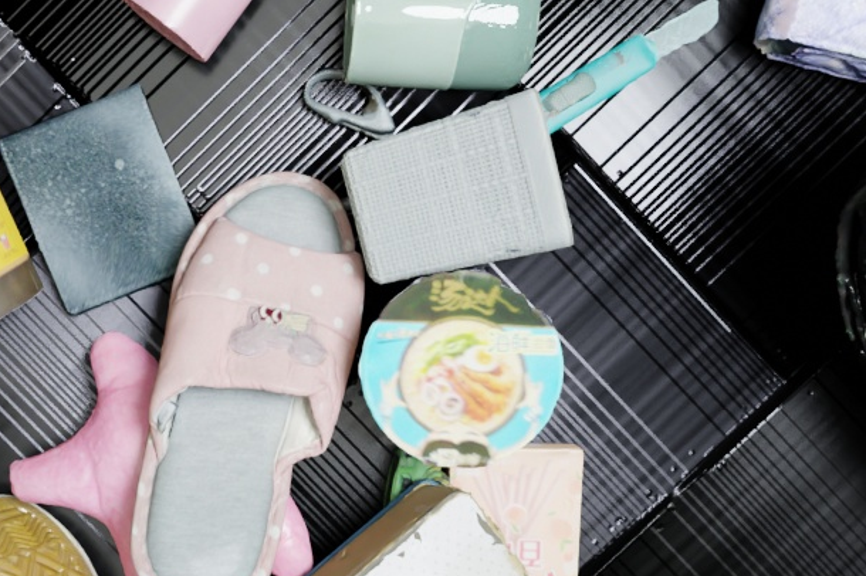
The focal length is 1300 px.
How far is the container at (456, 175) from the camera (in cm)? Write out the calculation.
Endpoints: (352, 215), (557, 164)
Actual size ≈ 12.3 cm
Size in pixels = √((557 − 352)² + (215 − 164)²) = 211 px
Distance from the camera = focal length × actual size ÷ size in pixels = 1300 × 12.3 ÷ 211 = 75.8 cm
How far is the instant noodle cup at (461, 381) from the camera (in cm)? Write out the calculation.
Endpoints: (358, 369), (564, 369)
Actual size ≈ 12.2 cm
Size in pixels = 564 − 358 = 206 px
Distance from the camera = focal length × actual size ÷ size in pixels = 1300 × 12.2 ÷ 206 = 77.0 cm
